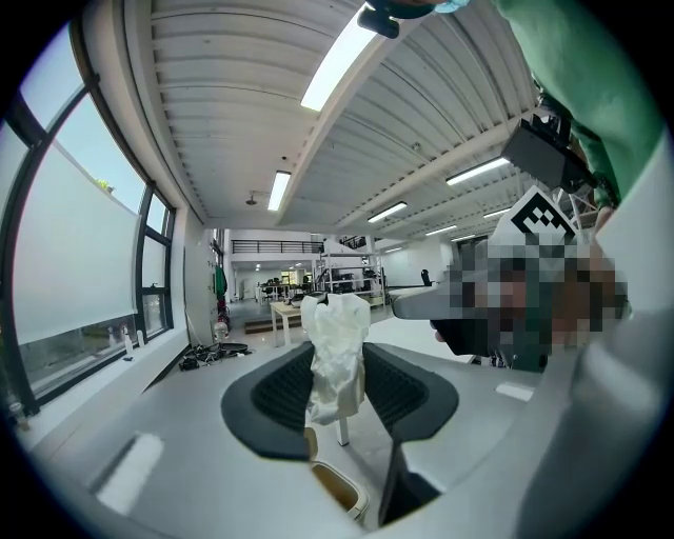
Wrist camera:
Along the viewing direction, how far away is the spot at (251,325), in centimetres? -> 329.3 cm or so.
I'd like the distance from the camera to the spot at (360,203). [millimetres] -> 3721 mm or so.
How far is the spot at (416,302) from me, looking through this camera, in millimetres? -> Looks like 130 mm.
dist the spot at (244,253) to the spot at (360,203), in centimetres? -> Roughly 396.3 cm.
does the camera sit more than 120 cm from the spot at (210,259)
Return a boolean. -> True
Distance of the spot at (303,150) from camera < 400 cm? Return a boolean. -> True
